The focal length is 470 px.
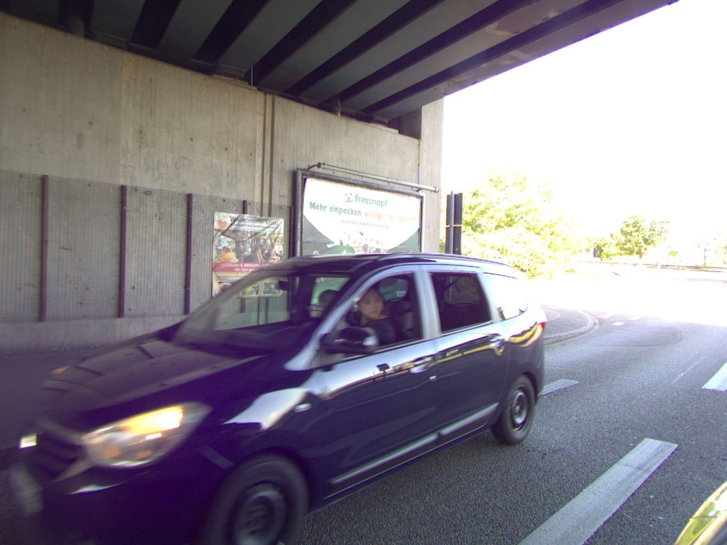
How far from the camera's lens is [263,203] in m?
8.99

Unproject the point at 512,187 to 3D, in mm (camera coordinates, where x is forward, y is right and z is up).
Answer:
(60115, 18579, 10344)

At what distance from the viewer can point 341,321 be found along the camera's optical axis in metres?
4.18

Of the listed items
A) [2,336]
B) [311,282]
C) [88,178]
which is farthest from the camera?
[88,178]

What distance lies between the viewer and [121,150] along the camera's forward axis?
23.6 feet

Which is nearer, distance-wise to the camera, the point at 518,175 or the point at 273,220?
the point at 273,220

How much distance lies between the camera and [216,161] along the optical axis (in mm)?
8279

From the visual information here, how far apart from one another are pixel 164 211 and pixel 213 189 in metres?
0.96

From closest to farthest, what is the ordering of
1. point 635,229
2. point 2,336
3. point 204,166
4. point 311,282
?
point 311,282 < point 2,336 < point 204,166 < point 635,229

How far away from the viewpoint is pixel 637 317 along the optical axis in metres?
16.3

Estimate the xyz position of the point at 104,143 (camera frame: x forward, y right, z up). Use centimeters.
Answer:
(701, -396, 190)

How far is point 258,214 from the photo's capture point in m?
8.90

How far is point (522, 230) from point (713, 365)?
44.8 meters

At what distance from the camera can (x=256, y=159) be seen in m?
8.83

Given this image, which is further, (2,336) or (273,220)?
(273,220)

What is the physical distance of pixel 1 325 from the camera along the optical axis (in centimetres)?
622

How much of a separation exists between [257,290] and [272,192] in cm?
586

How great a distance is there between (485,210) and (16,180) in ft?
212

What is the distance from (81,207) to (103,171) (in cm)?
62

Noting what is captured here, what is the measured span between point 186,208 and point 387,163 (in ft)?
16.6

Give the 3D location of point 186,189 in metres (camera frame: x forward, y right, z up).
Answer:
(7.90, -3.02, 1.36)

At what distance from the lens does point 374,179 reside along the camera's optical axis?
35.7ft

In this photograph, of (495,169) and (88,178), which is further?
(495,169)
